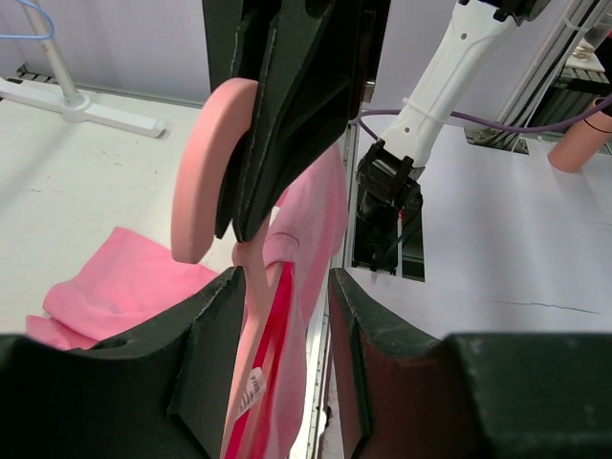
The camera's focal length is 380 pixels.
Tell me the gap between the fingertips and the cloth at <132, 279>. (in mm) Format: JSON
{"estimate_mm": 444}
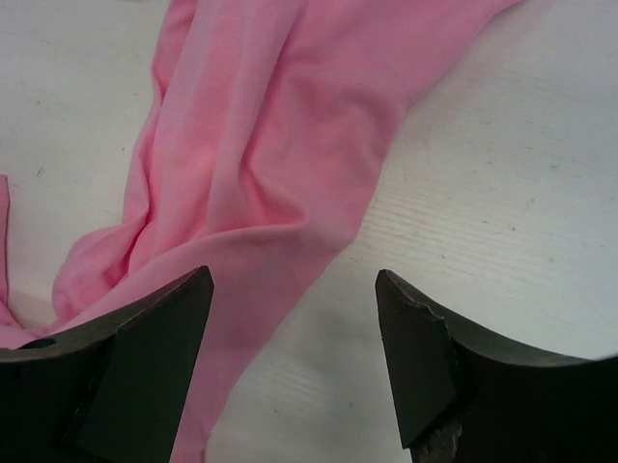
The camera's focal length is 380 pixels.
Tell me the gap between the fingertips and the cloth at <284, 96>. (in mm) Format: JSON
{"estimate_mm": 88}
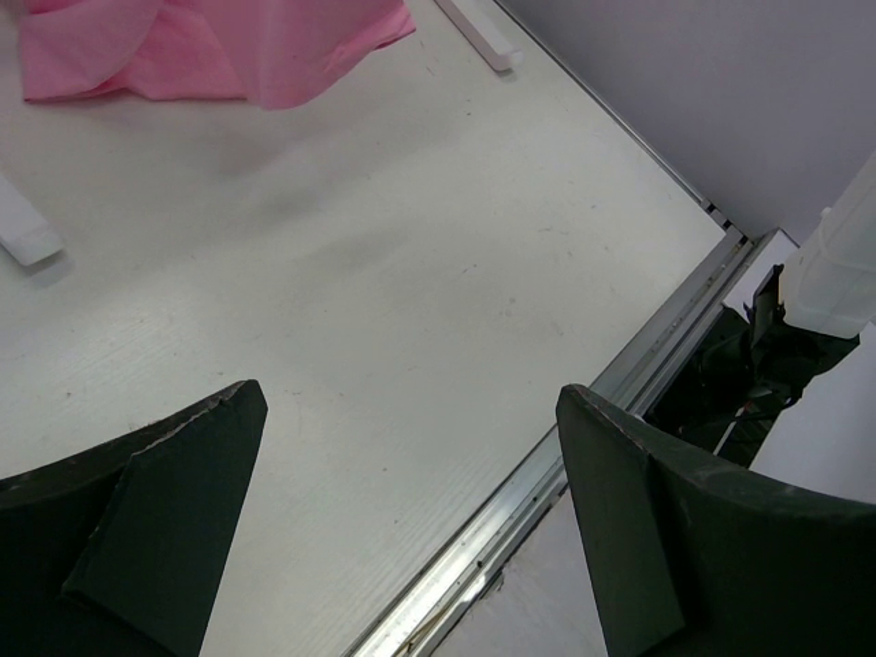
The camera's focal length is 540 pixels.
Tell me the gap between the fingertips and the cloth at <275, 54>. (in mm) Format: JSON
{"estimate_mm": 298}
